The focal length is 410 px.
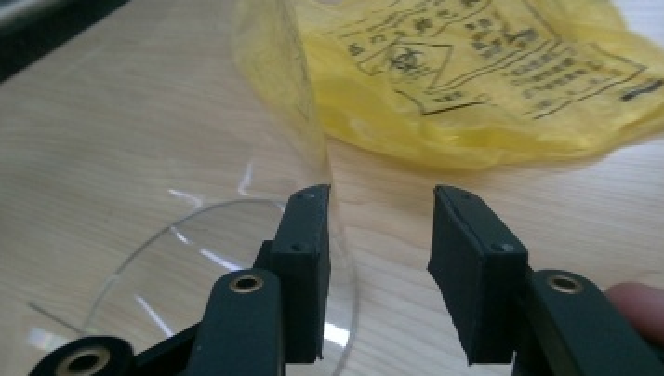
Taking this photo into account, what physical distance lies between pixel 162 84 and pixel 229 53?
0.227ft

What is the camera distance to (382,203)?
0.221m

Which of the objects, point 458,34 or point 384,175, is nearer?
point 384,175

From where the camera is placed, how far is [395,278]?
0.188 metres

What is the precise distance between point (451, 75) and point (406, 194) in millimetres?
110

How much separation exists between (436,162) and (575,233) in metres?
0.073

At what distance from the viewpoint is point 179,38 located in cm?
45.3

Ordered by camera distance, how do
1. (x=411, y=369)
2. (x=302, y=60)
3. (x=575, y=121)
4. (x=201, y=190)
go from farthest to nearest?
(x=302, y=60) > (x=201, y=190) > (x=575, y=121) > (x=411, y=369)

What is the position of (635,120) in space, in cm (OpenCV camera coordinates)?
(16.4, -3.7, 21.0)

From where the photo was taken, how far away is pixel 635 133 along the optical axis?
0.692 ft

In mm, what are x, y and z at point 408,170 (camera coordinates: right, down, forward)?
(44, -10, 234)

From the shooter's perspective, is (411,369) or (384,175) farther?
(384,175)

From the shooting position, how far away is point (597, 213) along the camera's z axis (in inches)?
7.32

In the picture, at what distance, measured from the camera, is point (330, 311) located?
0.185 metres

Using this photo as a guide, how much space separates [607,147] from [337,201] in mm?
149

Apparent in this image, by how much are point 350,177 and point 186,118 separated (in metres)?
0.165

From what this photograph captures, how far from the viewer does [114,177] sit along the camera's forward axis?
0.970ft

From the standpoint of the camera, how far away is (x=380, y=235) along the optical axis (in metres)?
0.207

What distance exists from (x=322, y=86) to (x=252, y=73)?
0.121 m

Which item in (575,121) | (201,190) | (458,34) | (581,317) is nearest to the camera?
(581,317)

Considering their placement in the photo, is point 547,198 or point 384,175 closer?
point 547,198

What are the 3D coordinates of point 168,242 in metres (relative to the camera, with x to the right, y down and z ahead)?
(-0.095, 0.032, 0.238)

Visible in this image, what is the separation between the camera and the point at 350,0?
0.369 meters
